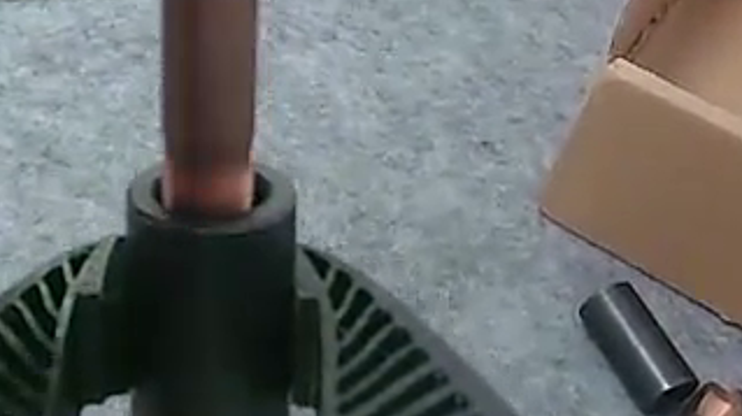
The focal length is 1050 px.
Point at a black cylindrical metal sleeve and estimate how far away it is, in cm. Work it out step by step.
Position in the image: (654, 373)
Endpoints: (612, 367), (663, 331)
Span in pixels = √((663 - 612)² + (367 - 331)²) = 62 px
True span ≈ 1.8 cm
Depth = focal length × true span / span in pixels = 1050 × 1.8 / 62 = 30.5 cm
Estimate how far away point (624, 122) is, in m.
0.31
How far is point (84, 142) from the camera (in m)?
0.34
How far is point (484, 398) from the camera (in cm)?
9.8
